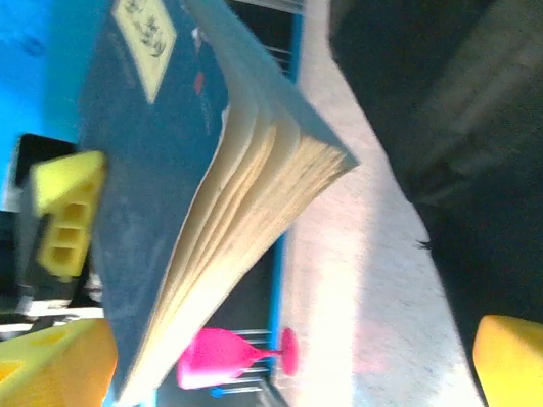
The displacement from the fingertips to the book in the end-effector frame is 3.2 centimetres left, 3.1 centimetres up and 4.4 centimetres forward.
